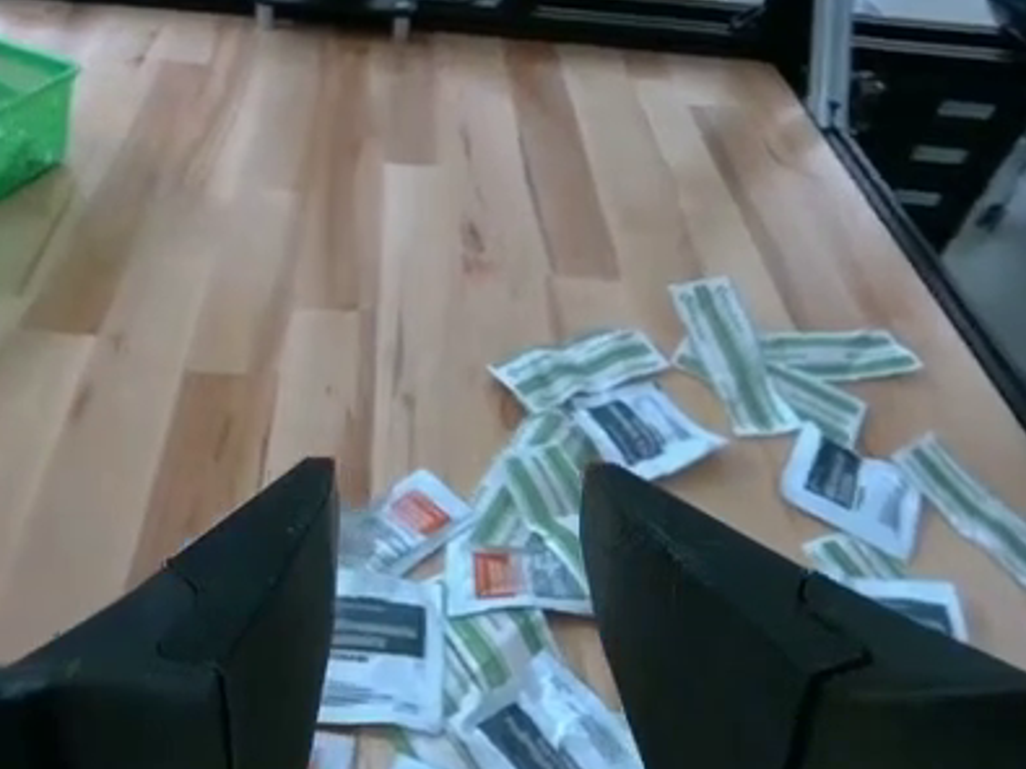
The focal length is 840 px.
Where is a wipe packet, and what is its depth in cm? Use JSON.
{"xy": [383, 681], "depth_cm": 28.5}
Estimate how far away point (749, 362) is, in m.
0.42
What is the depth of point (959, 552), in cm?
34.6
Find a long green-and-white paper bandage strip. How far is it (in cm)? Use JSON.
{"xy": [567, 370], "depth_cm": 40.3}
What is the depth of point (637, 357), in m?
0.41
